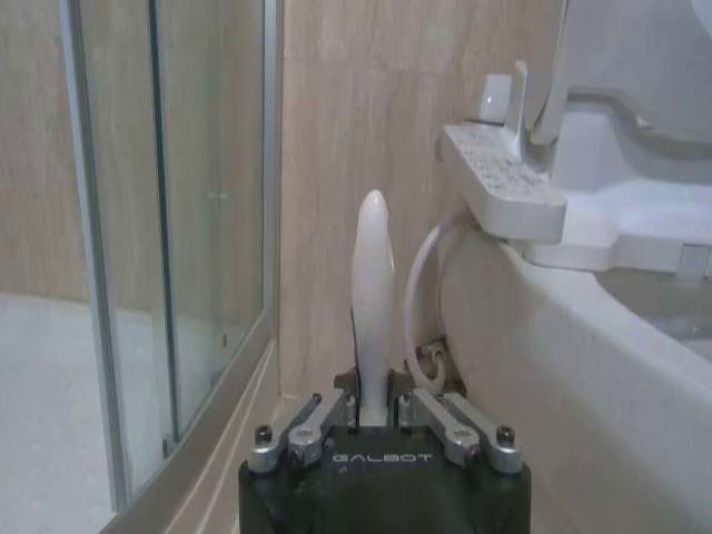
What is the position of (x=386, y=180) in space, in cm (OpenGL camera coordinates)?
(5.4, 13.9, -72.0)

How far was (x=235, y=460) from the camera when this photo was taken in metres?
0.622

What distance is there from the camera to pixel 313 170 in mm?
720

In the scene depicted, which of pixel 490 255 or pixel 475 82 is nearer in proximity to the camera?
pixel 490 255

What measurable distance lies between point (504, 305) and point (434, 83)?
0.406 m

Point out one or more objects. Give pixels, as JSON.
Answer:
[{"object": "thin white stick handle", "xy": [372, 302]}]

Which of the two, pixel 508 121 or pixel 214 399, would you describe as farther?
pixel 214 399

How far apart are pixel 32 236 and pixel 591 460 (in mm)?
1006

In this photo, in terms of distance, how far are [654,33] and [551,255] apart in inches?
7.99

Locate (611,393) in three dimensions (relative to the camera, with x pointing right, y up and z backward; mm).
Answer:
(194, -69, -274)

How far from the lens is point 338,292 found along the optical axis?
0.753 m

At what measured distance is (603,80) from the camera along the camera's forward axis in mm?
397

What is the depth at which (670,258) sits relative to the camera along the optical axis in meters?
0.399

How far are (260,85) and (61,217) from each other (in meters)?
0.479

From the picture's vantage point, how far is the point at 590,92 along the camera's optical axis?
404 millimetres

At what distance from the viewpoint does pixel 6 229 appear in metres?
0.748

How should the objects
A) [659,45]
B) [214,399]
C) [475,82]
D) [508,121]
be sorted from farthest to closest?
[475,82] > [214,399] > [508,121] > [659,45]

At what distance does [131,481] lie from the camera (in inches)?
15.66
